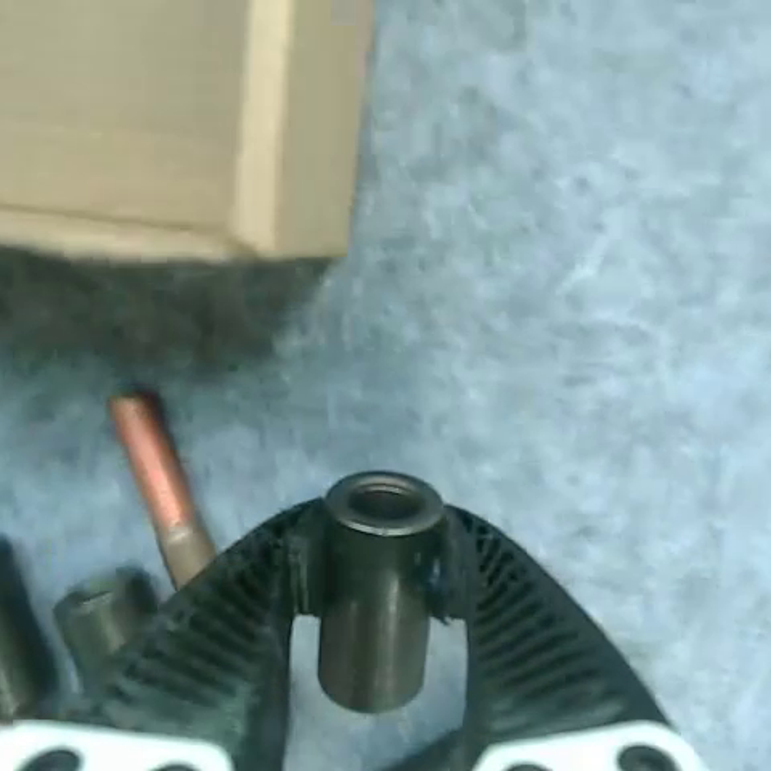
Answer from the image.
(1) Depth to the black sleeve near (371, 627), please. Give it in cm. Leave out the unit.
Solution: 11.2
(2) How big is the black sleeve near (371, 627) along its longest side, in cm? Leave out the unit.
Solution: 3.9
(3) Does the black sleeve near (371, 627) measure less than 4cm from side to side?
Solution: Yes
